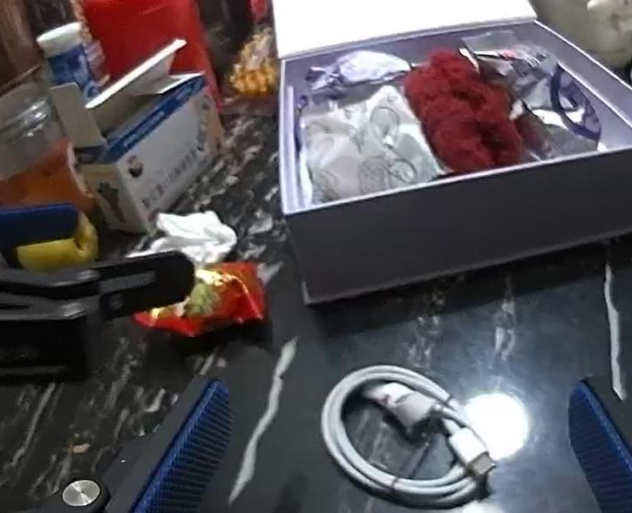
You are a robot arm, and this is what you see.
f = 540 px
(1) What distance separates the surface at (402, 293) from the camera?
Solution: ~277 mm
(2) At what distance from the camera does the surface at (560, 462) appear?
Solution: ~186 mm
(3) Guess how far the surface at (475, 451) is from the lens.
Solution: ~185 mm
